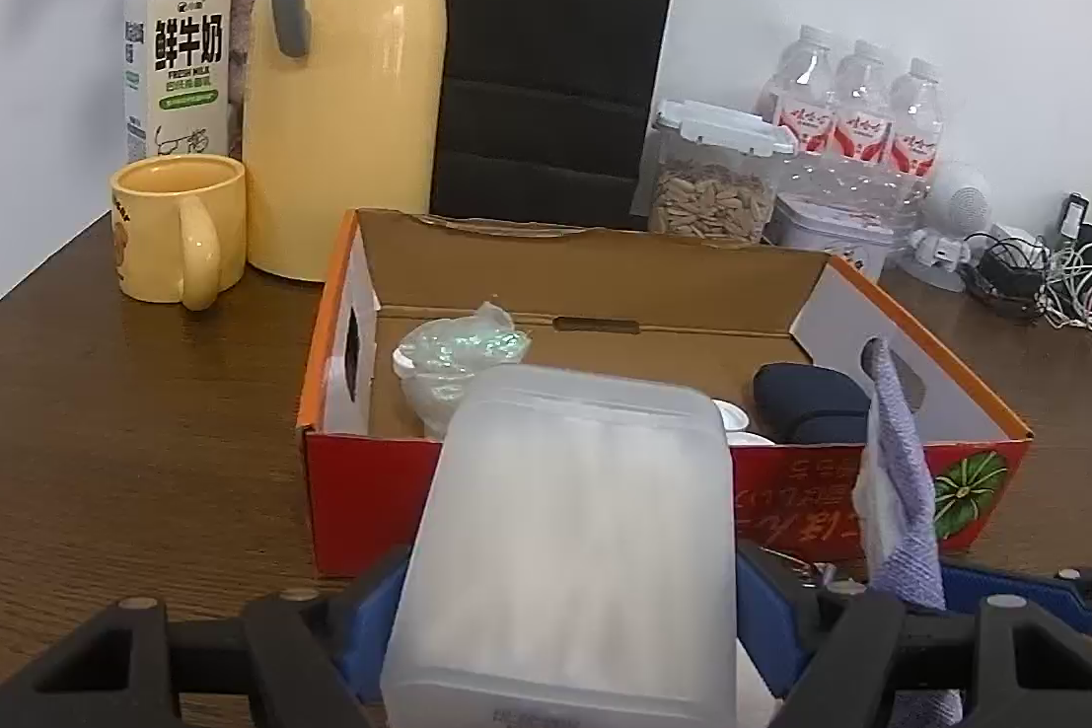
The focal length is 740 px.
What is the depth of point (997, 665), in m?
0.073
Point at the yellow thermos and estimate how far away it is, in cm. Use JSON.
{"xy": [354, 53], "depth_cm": 40.9}
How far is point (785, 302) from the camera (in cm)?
50.5
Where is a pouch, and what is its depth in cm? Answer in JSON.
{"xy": [907, 487], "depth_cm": 19.4}
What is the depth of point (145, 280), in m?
0.415
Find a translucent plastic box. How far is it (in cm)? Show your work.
Pixel: (571, 556)
Opposite edges: (410, 558), (735, 570)
Size in pixels = √((735 - 410)² + (570 - 558)²) = 325 px
Real size ≈ 5.8 cm
Distance = focal length · real size / size in pixels = 740 · 5.8 / 325 = 13.2 cm
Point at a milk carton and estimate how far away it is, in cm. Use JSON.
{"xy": [177, 53], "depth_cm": 45.9}
